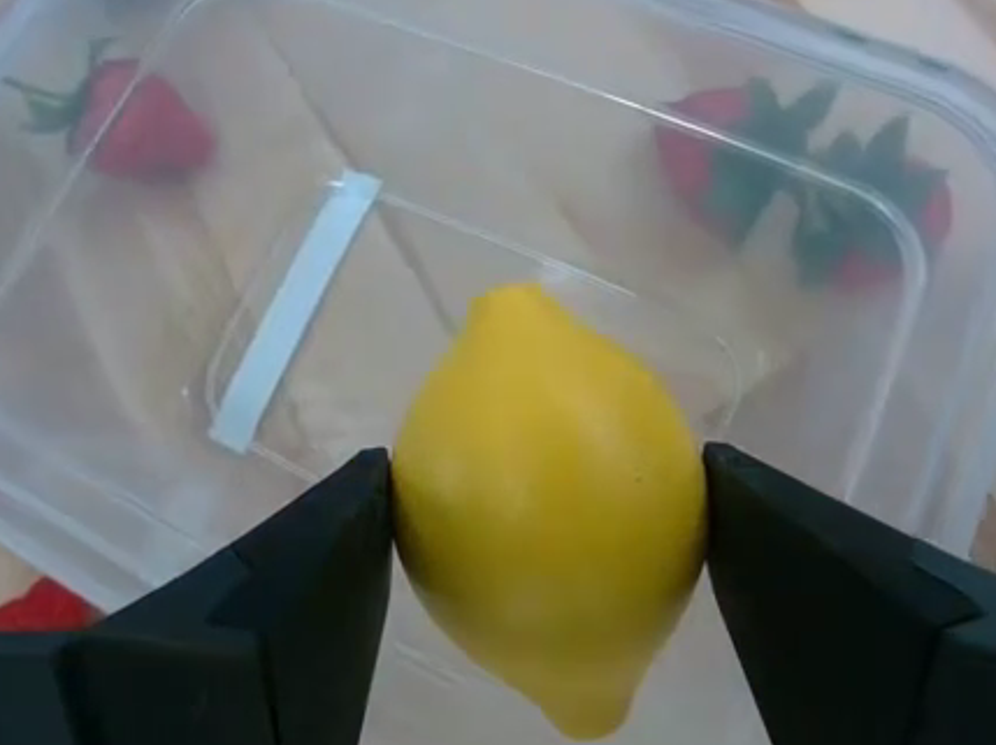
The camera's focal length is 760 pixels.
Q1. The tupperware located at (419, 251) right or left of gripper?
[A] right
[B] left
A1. B

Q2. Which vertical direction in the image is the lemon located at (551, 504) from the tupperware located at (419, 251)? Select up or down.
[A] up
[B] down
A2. B

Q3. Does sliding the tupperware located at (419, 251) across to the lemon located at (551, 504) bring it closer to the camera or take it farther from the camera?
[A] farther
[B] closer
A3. B

